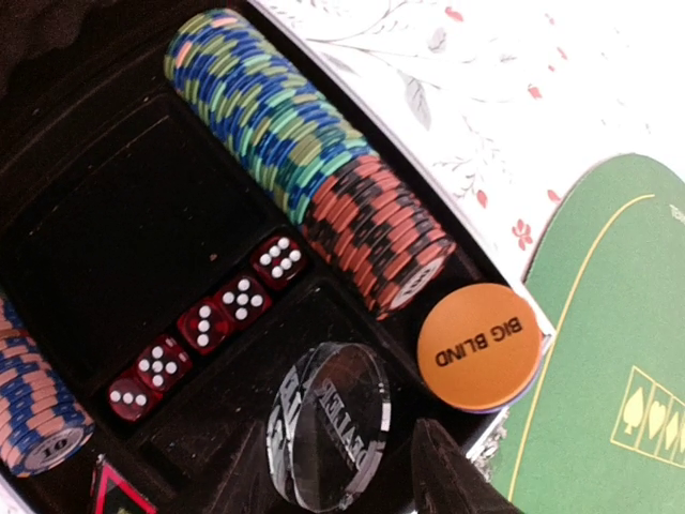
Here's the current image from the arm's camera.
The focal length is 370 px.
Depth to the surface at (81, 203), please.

~4.7 inches

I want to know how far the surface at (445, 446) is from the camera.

~3.0 inches

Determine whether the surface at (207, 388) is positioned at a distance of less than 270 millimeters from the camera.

Yes

